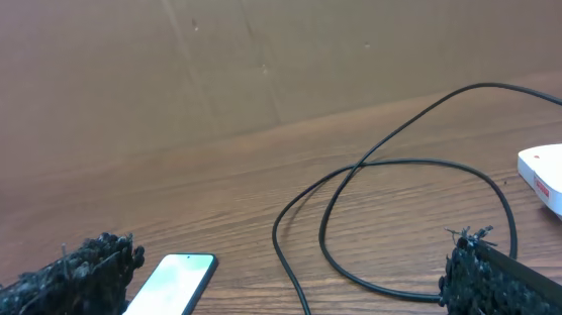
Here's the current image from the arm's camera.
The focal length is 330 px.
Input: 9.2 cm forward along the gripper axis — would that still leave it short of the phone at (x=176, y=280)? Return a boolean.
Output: True
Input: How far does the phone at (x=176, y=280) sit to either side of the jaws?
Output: 12.7 cm left
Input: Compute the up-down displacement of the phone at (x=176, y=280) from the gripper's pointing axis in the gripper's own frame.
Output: 21.8 cm down
